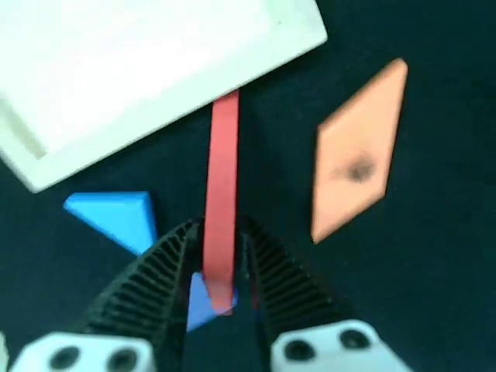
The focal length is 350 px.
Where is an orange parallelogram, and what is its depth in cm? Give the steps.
Pixel: (357, 159)
Edge pixels: (316, 143), (392, 157)
Size in the image = sqrt((392 - 316)^2 + (157 - 143)^2) = 77 px
Actual size ≈ 3.3 cm
Depth = focal length * actual size / size in the image = 350 * 3.3 / 77 = 15.0 cm
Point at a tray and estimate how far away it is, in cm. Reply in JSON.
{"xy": [294, 43], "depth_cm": 12.2}
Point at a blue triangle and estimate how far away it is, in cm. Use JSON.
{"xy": [115, 217], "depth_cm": 15.6}
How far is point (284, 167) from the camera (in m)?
0.152
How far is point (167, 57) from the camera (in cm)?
12.9
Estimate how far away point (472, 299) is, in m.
0.189
